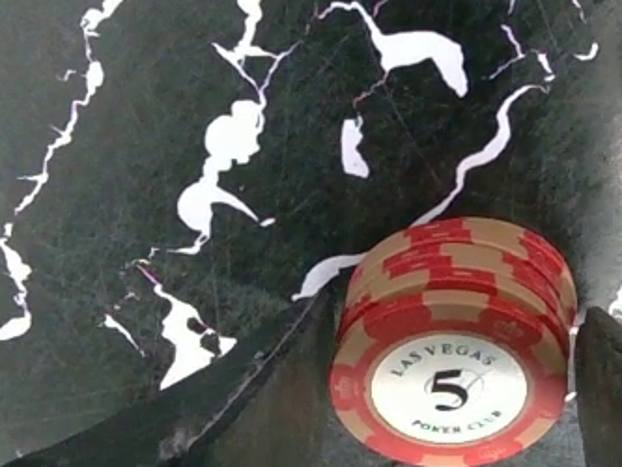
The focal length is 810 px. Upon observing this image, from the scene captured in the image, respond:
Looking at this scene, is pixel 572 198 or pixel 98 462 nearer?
pixel 98 462

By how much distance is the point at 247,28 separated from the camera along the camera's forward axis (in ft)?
0.411

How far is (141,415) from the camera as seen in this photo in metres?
0.099

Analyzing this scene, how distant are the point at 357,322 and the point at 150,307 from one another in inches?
1.96

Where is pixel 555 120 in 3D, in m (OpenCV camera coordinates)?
(0.040, -0.018, 0.126)

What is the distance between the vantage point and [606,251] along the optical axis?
5.46 inches

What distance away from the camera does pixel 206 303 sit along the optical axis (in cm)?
15.9

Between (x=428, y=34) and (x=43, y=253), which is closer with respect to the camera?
(x=428, y=34)

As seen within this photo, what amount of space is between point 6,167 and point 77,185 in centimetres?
1.2

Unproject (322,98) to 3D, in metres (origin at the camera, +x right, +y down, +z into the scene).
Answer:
(0.002, -0.022, 0.130)

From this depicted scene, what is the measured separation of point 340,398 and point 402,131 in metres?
0.045

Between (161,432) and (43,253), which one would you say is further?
(43,253)

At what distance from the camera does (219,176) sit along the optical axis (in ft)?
0.466

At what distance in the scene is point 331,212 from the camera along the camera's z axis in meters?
0.143

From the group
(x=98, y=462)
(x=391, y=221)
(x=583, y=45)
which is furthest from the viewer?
(x=391, y=221)

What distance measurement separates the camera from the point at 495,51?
120 millimetres

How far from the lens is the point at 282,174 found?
0.140 m

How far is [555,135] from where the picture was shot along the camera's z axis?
12.7 centimetres

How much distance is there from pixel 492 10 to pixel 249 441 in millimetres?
70

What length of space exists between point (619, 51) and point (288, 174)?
58 mm

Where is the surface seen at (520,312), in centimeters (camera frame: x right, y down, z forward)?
(3.3, 1.2, 12.2)

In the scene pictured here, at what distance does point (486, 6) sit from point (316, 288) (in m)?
0.062

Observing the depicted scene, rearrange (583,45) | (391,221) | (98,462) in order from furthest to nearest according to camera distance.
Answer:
(391,221), (583,45), (98,462)
